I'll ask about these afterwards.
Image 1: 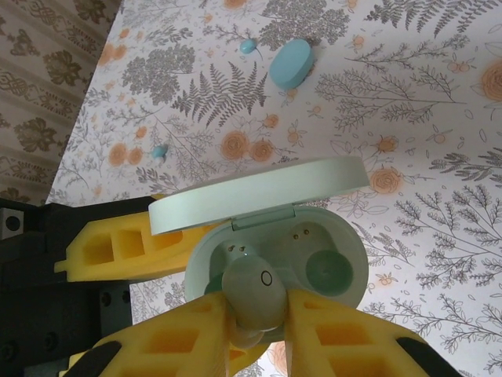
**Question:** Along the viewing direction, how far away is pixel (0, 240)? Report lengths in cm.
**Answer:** 10.8

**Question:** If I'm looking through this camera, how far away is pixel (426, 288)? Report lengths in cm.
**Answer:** 27.5

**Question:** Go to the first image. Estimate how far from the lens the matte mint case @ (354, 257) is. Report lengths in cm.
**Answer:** 9.6

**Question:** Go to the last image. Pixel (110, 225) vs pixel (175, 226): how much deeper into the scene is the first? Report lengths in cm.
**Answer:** 3.7

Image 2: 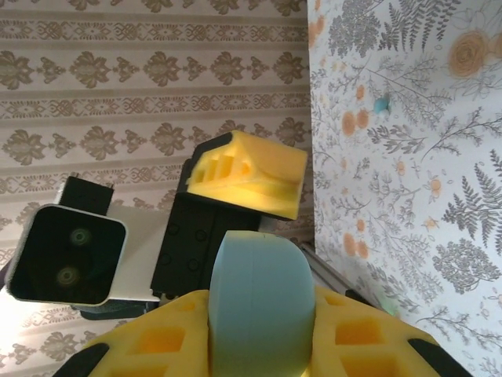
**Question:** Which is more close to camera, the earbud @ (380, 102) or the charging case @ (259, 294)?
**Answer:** charging case

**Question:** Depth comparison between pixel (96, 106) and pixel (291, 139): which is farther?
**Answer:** pixel (291, 139)

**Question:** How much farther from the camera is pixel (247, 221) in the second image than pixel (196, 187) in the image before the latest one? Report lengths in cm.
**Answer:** 9.8

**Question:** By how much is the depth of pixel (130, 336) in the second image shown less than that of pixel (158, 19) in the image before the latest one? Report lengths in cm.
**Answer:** 45.8

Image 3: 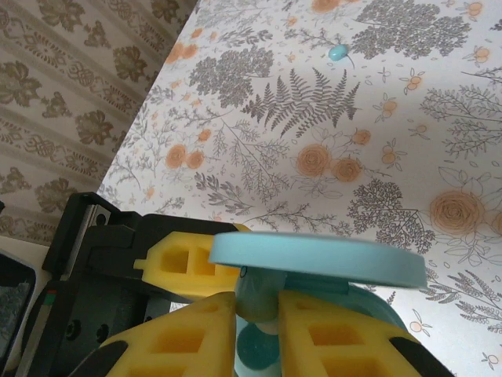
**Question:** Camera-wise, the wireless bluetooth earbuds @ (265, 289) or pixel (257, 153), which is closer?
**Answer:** wireless bluetooth earbuds @ (265, 289)

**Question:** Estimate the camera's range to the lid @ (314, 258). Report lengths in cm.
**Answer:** 6.7

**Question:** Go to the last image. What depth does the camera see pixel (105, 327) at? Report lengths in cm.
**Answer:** 12.5

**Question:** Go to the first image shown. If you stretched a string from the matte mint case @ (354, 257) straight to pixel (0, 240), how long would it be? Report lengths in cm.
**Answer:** 12.3

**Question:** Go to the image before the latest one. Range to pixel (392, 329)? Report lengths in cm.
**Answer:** 7.0

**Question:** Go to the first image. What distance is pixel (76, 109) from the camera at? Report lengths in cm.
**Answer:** 63.5

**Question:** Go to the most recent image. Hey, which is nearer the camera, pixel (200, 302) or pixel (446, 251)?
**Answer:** pixel (200, 302)

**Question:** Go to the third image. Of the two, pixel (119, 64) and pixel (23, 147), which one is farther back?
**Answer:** pixel (119, 64)

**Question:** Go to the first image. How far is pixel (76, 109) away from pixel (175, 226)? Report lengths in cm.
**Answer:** 68.8

